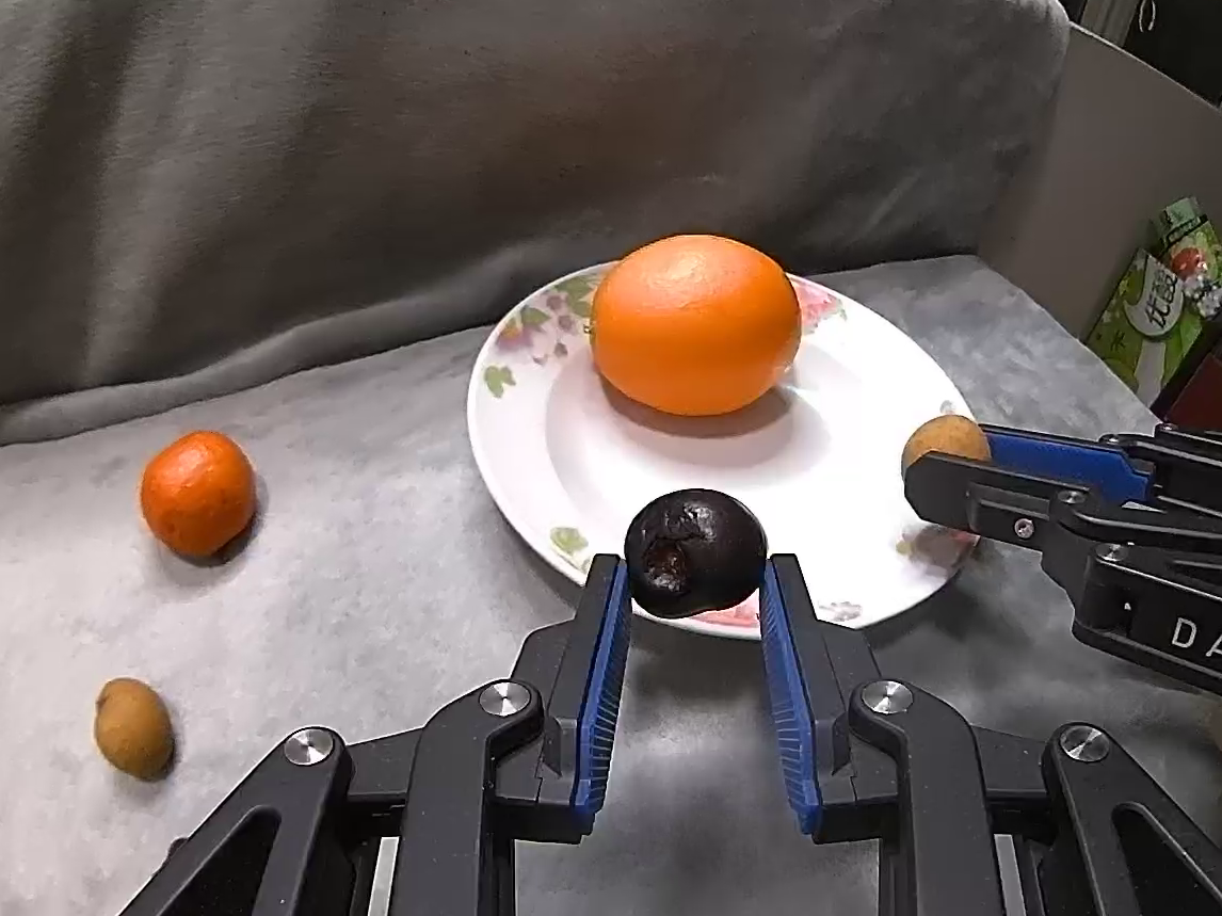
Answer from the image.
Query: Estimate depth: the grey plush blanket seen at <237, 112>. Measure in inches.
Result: 6.3 inches.
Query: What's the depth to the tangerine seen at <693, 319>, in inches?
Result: 8.2 inches.
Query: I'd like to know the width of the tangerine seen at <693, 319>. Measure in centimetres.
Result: 7.2 centimetres.
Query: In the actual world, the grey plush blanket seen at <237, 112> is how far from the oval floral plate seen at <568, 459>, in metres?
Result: 0.163 metres.
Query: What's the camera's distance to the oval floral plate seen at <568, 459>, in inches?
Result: 8.2 inches.
